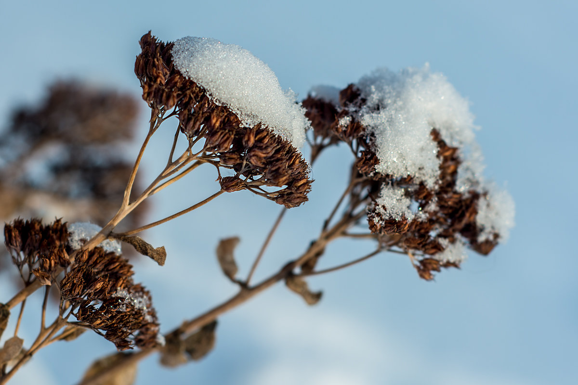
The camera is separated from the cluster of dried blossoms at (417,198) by 15 cm.
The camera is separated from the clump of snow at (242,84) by 13 cm.
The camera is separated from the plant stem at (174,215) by 13 cm.
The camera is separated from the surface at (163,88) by 13 cm.
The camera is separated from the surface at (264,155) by 13 cm.
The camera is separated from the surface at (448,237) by 16 cm.
